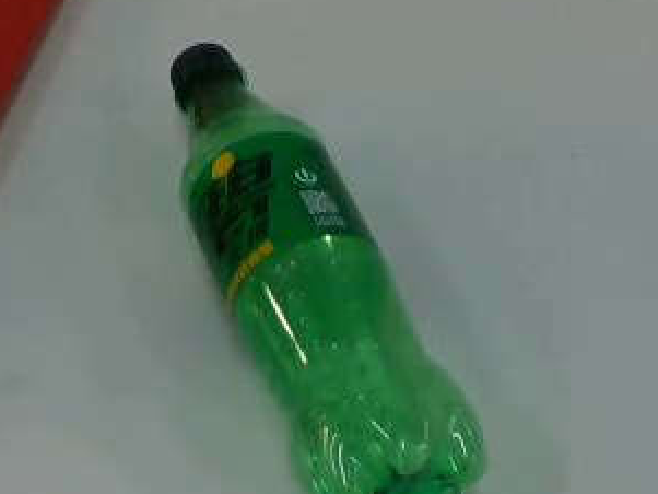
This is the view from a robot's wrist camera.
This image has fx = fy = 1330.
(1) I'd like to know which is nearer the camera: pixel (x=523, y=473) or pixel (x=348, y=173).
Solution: pixel (x=523, y=473)
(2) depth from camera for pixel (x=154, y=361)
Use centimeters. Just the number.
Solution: 50.7
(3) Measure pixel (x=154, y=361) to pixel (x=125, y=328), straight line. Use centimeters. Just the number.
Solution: 2.1
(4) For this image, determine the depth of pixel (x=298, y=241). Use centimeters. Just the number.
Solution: 46.9
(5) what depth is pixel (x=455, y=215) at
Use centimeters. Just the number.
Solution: 56.7
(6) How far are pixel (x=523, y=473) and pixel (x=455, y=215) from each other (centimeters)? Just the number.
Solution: 13.4
